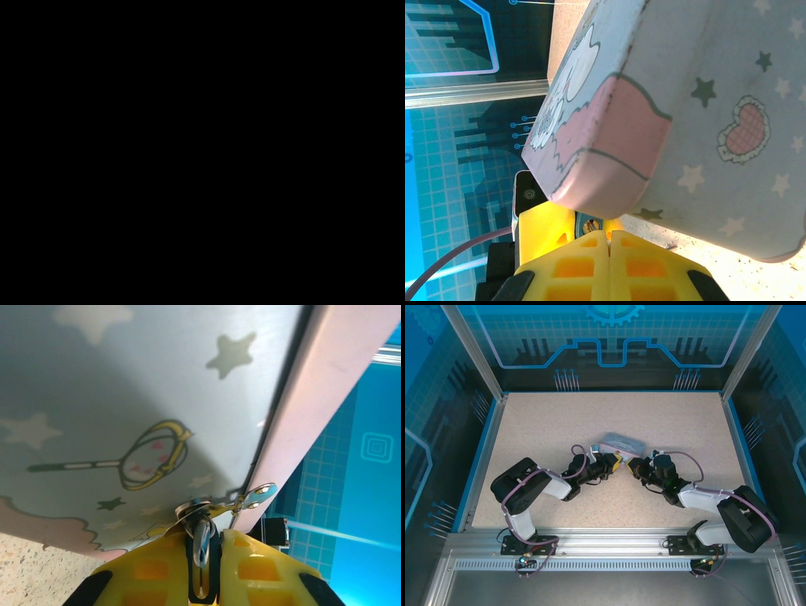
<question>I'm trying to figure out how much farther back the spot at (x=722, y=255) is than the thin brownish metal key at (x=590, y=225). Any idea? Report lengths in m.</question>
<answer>0.075 m</answer>
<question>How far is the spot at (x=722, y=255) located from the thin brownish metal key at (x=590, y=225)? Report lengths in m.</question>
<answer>0.131 m</answer>
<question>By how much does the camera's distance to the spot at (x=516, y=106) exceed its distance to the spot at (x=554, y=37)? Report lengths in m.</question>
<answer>0.219 m</answer>
